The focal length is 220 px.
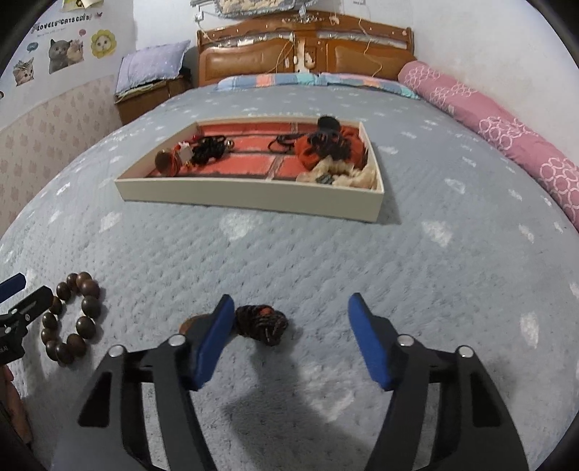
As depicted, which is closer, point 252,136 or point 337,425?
point 337,425

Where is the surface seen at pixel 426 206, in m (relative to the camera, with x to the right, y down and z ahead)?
(0.159, -0.036, 0.223)

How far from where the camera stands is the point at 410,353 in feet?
0.203

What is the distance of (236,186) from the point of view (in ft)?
0.664

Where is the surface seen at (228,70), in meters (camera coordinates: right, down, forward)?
(-0.473, -1.295, 1.322)

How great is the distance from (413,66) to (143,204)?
178.3 centimetres

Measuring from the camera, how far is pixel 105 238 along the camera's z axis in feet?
0.647

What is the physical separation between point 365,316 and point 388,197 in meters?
0.186

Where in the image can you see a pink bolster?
[499, 127]

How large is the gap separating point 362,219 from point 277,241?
8.3cm

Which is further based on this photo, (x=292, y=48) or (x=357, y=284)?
(x=292, y=48)

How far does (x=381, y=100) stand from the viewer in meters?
0.791

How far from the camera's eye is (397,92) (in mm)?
1046

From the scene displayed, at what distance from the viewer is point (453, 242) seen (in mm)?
180

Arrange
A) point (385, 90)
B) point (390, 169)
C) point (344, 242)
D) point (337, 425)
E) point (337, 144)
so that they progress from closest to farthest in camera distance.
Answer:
point (337, 425), point (344, 242), point (337, 144), point (390, 169), point (385, 90)

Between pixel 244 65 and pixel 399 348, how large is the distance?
6.124 ft

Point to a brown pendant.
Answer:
(188,324)

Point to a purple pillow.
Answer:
(151, 68)

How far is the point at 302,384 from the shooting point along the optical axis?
4.25 inches

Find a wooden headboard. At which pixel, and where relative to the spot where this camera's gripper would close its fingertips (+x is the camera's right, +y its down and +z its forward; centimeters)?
(308, 46), offset (13.7, -148.2, 109.6)

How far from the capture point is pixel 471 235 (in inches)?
7.29
